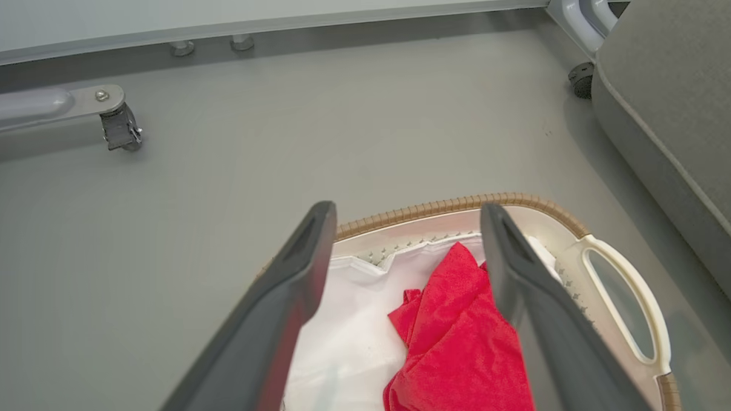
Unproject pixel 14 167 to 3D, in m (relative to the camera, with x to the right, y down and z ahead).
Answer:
(-0.462, -0.050, 0.495)

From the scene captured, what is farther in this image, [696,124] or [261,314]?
[696,124]

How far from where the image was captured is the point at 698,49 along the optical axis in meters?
0.334

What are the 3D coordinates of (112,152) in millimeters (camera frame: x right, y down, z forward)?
(-341, -72, 511)

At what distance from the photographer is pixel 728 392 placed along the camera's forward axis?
0.374 m

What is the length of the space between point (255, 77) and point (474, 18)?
0.447m

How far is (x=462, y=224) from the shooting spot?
1.089 ft

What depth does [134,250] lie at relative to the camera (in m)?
0.444

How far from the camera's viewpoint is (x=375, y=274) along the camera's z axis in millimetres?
332

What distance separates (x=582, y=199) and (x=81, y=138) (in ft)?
2.331

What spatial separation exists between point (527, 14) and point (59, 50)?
0.813m

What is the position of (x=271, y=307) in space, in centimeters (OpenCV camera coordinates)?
(-1.8, 2.0, 7.2)

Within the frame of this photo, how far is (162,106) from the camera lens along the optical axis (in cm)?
55.4

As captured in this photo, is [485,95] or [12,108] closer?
[12,108]

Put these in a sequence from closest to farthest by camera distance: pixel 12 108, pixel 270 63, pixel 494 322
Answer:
pixel 494 322 → pixel 12 108 → pixel 270 63

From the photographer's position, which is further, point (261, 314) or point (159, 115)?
point (159, 115)

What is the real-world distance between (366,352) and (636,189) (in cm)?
46.9

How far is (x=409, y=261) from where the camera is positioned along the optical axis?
0.349 m

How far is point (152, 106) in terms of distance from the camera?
1.813 feet

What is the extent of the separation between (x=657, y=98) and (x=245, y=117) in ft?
1.789

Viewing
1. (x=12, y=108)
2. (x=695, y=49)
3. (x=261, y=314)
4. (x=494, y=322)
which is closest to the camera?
(x=261, y=314)

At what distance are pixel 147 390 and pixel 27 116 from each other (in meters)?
0.343

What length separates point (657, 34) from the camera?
1.224 ft
